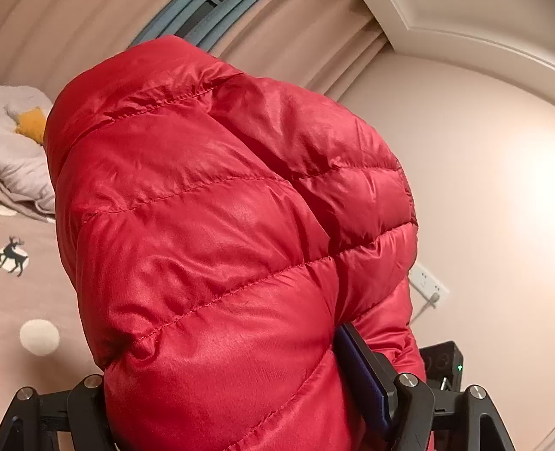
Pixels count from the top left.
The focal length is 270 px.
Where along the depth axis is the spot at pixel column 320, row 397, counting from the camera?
6.9 cm or so.
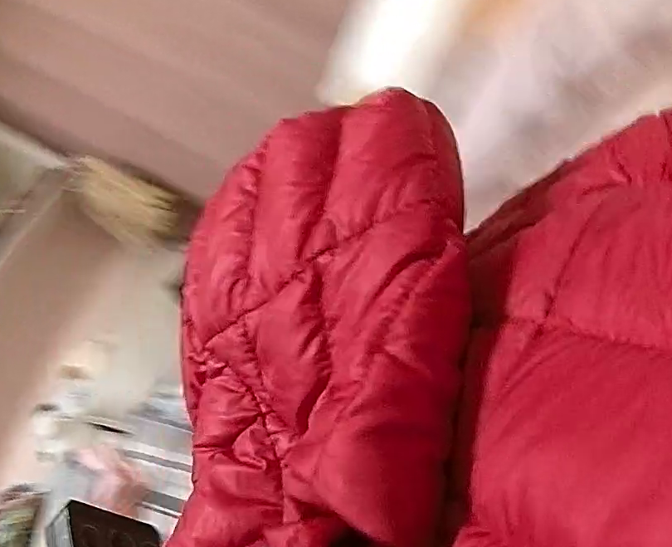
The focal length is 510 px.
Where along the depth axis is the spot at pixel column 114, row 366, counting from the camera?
146.3 cm or so.
